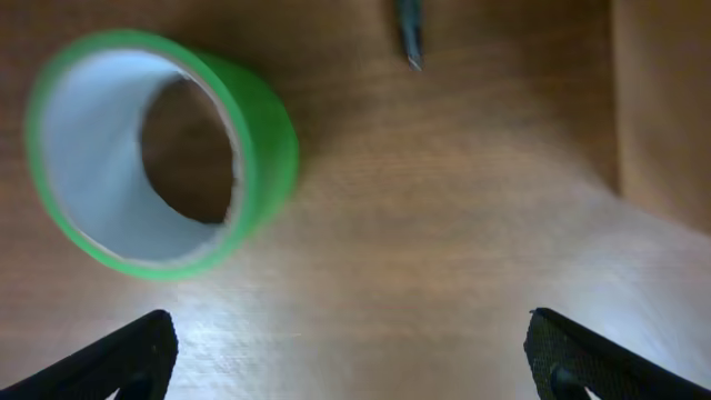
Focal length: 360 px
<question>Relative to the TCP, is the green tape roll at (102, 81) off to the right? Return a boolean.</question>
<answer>False</answer>
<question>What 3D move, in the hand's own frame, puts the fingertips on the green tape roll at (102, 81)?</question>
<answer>Left by 97 mm, up by 53 mm and forward by 72 mm</answer>
